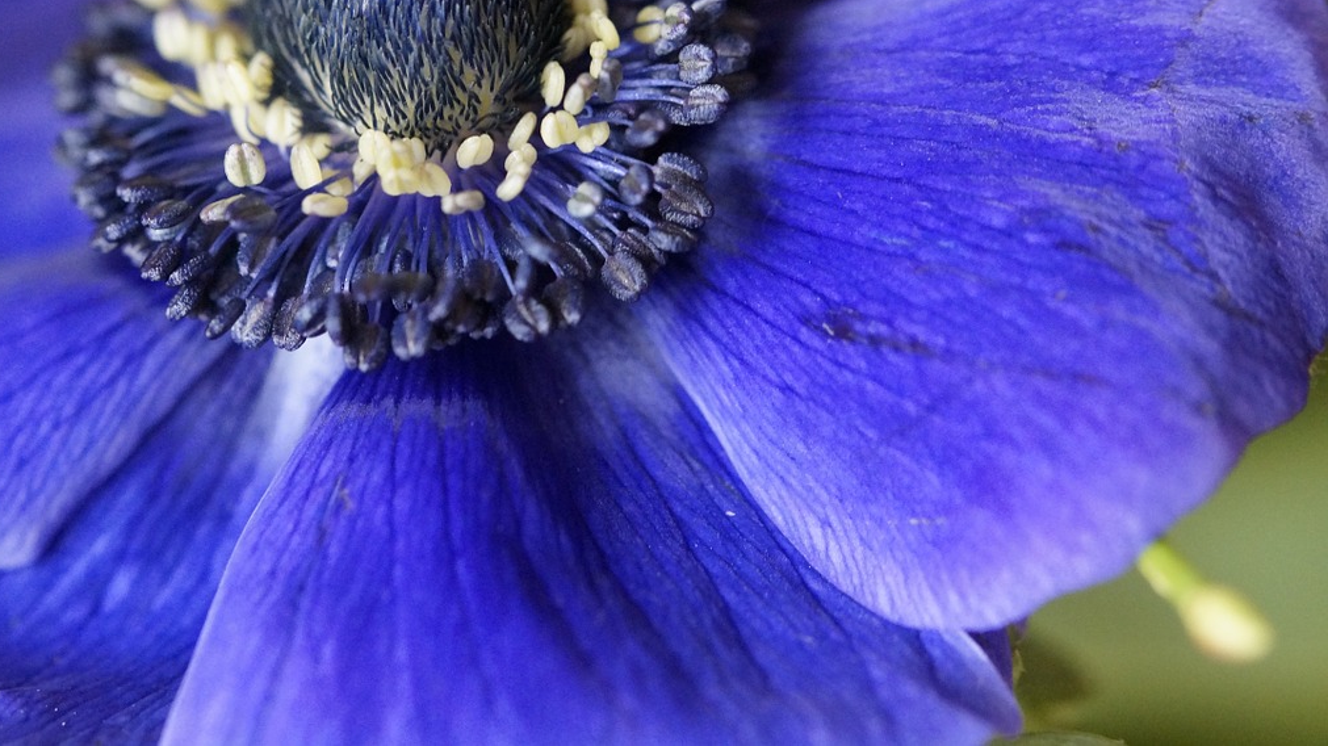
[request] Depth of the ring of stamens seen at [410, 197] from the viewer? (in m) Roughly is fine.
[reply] 0.09 meters
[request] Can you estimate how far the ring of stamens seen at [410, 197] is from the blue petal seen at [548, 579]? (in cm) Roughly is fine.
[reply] 2 centimeters
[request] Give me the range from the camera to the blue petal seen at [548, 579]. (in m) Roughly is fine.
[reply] 0.08 meters
